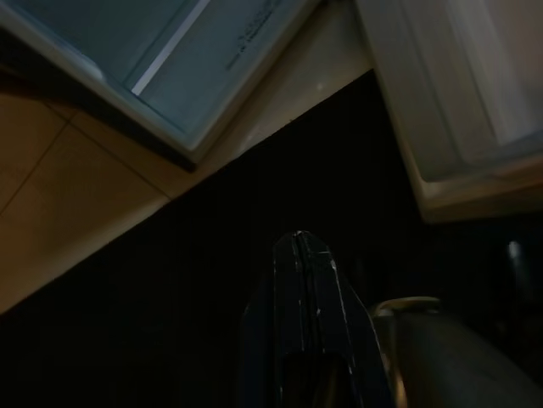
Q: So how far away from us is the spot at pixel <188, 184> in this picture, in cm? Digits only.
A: 65.6
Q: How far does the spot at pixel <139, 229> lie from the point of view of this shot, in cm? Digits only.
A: 67.0
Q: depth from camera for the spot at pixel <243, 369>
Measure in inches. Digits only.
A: 2.6
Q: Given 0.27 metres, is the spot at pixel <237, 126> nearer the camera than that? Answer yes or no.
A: no
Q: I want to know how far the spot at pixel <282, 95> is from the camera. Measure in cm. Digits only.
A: 63.7
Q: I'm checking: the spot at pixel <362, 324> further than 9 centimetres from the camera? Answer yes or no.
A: no
